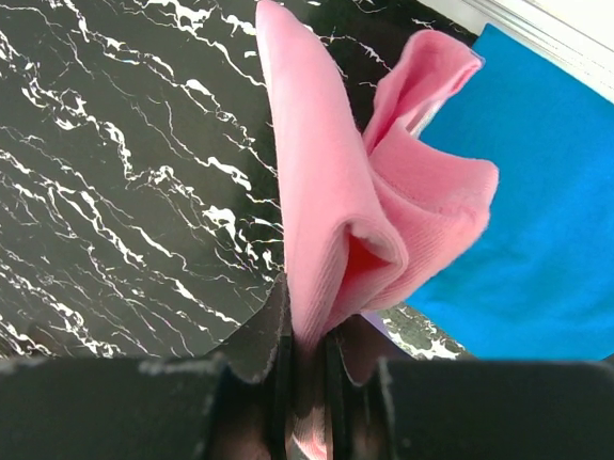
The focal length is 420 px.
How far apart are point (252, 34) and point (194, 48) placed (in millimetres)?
60

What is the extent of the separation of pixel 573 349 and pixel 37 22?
58.2cm

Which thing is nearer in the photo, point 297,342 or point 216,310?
point 297,342

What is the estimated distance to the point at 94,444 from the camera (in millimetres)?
30

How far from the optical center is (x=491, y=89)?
0.275m

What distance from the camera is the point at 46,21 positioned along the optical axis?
42.5 cm

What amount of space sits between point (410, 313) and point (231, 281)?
198 millimetres

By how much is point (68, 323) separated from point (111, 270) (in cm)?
17.2

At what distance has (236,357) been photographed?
79 mm

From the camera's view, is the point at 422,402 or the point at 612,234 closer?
the point at 422,402

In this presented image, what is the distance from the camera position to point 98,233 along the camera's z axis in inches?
20.71

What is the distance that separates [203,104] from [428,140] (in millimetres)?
213

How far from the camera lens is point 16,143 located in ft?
1.705

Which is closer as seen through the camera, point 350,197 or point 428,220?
point 350,197

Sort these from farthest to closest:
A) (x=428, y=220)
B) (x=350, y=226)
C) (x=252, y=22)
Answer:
(x=252, y=22) → (x=428, y=220) → (x=350, y=226)

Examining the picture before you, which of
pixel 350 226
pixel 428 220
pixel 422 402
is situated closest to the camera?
pixel 422 402

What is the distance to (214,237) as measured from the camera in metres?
0.451

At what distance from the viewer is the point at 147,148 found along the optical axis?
439mm

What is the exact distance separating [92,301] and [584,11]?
2.062 feet

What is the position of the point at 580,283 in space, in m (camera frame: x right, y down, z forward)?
(0.196, 0.038, 0.293)

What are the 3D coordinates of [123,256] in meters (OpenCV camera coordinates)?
(-0.230, 0.033, 0.525)

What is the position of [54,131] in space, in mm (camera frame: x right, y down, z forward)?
(-292, -114, 485)

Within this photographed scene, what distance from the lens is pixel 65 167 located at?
502 mm
